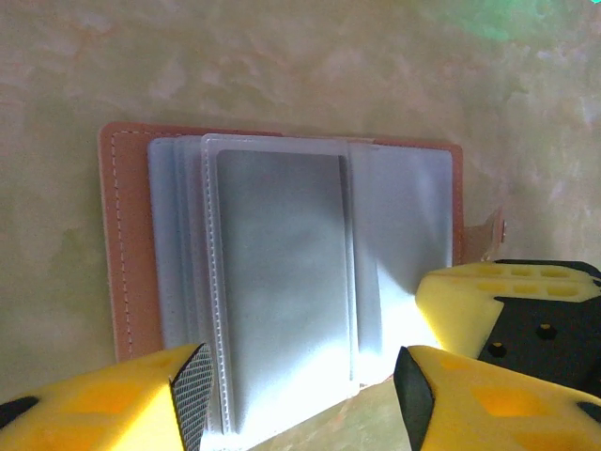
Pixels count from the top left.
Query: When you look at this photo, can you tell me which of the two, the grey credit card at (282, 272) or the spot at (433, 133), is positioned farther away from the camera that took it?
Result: the spot at (433, 133)
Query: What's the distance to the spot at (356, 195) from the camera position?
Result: 138 mm
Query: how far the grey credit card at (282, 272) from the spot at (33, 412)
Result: 71 mm
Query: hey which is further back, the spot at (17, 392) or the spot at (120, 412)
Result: the spot at (17, 392)
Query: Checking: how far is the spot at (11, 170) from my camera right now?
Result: 95 mm
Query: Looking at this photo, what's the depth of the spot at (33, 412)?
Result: 61 mm
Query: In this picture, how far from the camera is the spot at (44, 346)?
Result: 99 mm
